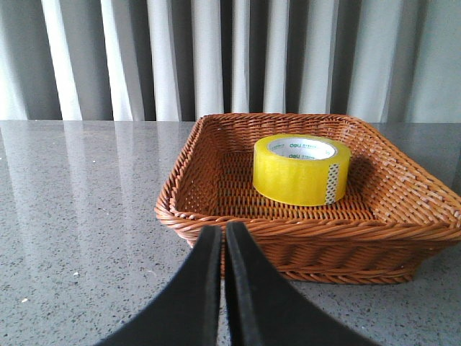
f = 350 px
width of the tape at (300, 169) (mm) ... 105
